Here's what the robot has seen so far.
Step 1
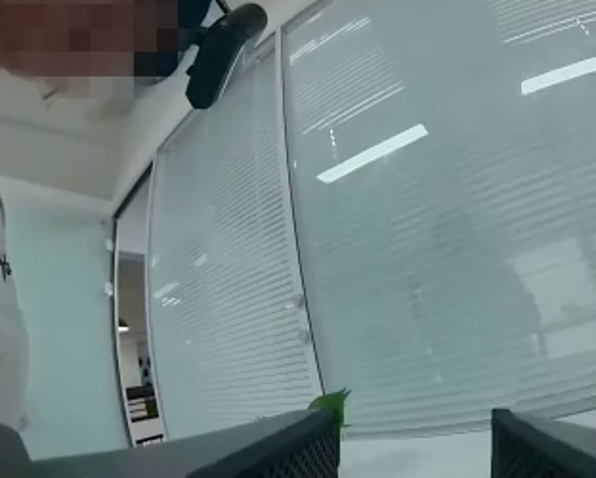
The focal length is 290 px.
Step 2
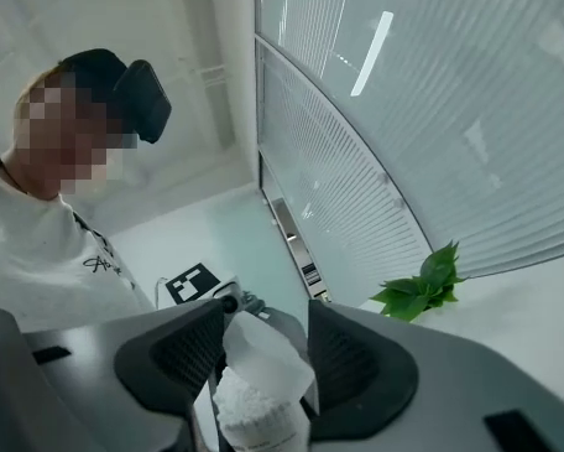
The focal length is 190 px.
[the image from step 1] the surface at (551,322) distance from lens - 35.6 centimetres
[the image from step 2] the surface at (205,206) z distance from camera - 255.4 centimetres
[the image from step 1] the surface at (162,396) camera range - 128.8 centimetres
